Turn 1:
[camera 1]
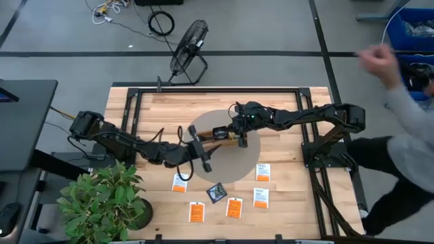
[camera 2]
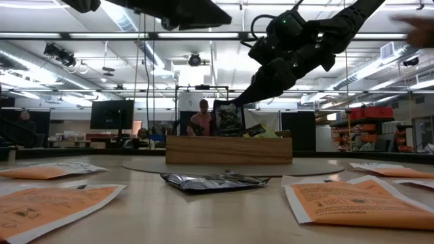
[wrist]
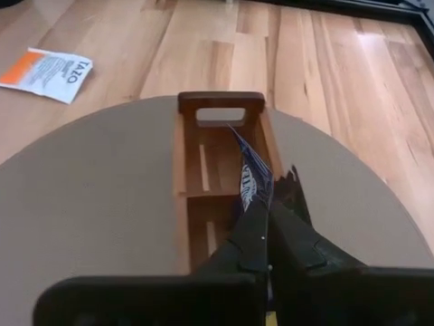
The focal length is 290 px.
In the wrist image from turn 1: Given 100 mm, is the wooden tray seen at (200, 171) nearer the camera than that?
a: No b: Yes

a

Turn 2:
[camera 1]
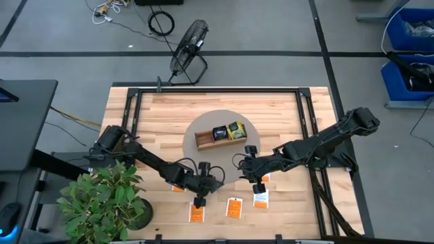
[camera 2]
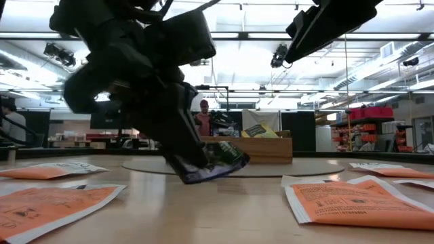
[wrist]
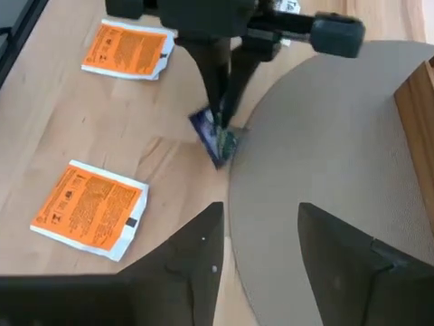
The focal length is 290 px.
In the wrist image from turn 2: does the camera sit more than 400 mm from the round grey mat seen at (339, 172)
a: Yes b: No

b

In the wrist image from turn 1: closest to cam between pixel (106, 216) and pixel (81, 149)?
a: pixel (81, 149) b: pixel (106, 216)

b

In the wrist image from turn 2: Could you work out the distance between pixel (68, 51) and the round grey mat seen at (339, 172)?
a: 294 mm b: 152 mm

a

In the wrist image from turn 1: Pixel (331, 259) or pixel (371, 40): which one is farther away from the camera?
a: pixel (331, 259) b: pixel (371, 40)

b

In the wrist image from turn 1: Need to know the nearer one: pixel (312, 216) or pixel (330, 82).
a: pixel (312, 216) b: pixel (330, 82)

a

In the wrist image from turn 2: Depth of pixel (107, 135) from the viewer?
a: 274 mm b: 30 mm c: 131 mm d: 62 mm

a

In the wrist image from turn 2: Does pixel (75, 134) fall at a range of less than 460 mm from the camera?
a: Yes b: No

a

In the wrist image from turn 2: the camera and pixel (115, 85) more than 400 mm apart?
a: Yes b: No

b

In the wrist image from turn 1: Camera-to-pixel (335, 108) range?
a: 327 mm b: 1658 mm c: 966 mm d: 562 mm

a

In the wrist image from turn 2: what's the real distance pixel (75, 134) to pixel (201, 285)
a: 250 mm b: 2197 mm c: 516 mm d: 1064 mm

a

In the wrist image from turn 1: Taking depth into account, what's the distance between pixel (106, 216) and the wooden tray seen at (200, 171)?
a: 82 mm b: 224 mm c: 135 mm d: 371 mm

a

